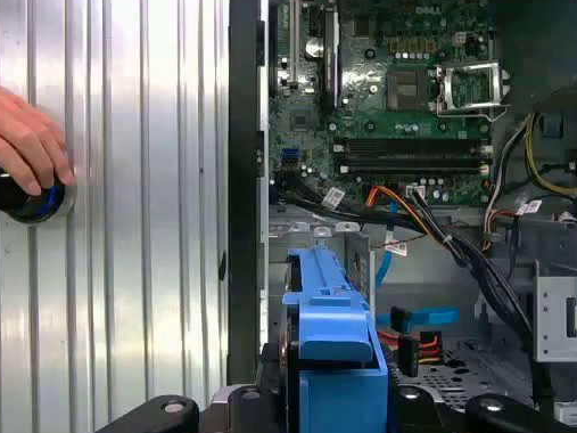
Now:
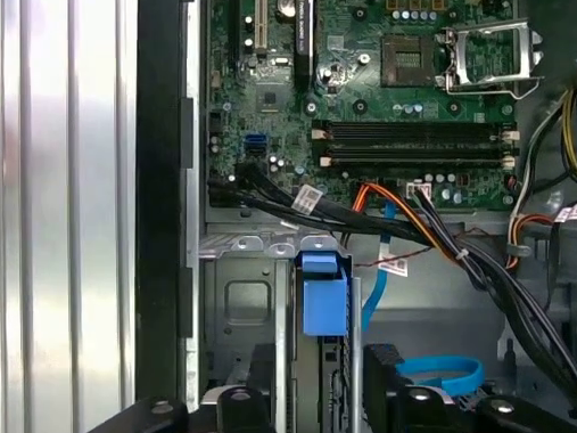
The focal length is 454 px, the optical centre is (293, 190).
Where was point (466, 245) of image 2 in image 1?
[451, 232]
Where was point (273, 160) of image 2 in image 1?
[304, 167]
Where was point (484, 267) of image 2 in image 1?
[464, 248]
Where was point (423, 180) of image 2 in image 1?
[419, 183]
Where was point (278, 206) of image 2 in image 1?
[310, 203]
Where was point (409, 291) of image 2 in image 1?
[408, 268]
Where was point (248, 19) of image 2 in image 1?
[284, 60]
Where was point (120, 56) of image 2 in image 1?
[181, 85]
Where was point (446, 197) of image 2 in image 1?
[437, 196]
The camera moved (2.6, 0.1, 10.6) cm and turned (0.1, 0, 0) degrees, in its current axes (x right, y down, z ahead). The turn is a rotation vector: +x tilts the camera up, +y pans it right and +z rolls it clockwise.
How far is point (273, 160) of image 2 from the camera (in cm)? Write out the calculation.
In image 1: (304, 167)
Lens distortion: small
With the camera's turn undone = (304, 167) rotated by (-0.1, 0, 0) degrees = (304, 168)
Disparity in x = 304 - 273 = 31 px
Pixels from centre = 304 - 293 = 11 px
Depth = (focal length × move right - pixels from centre × move ahead) / disparity = (454 × 2.6 - 11 × 10.6) / 31 = (1180.4 - 116.6) / 31 = 1063.8 / 31 = 34.3 cm
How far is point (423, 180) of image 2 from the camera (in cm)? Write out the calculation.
In image 1: (419, 183)
Lens distortion: small
With the camera's turn undone = (419, 183) rotated by (-0.1, 0, 0) degrees = (419, 184)
Disparity in x = 419 - 423 = -4 px, too small to triangulate
Estimated depth ≈ 35.2 cm
